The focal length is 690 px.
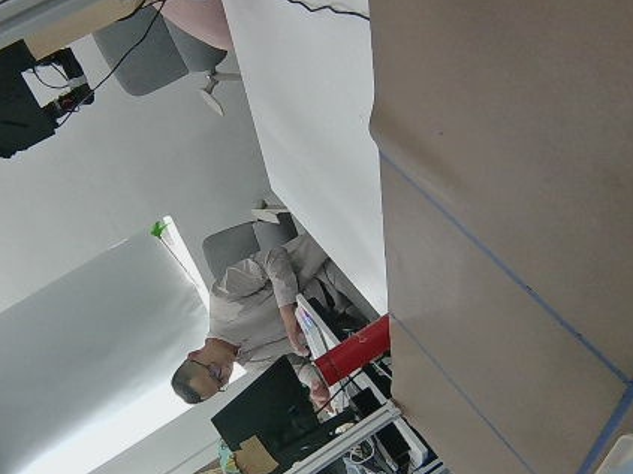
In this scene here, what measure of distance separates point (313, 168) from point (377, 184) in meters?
0.28

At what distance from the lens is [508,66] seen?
57.5 cm

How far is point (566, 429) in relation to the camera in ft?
2.77

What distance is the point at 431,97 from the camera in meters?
0.70

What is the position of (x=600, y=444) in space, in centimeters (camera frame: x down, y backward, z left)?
(23.3, -78.5, -31.7)

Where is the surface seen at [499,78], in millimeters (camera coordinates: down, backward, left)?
(-133, -595, -153)

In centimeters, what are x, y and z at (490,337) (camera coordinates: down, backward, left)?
(12.9, -89.5, -22.1)

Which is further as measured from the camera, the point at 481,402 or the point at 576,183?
the point at 481,402

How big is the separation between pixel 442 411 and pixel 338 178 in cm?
48.9

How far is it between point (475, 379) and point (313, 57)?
58.5 centimetres

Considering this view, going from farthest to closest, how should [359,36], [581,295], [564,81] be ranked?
[359,36] > [581,295] > [564,81]

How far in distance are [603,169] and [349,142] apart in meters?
0.73

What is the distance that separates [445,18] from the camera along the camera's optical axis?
2.015 ft

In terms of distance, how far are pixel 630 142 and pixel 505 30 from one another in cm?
13.1

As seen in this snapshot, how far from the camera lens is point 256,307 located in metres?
2.61

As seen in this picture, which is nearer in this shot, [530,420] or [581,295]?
[581,295]

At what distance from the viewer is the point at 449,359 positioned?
1.07m

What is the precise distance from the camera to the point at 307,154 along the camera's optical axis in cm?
147.7

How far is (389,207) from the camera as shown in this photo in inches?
37.45

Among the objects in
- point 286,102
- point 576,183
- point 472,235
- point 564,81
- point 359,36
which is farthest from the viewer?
point 286,102

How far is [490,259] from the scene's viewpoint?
2.563ft

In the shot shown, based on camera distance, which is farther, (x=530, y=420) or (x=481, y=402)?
(x=481, y=402)

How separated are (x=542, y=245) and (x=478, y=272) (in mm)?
157
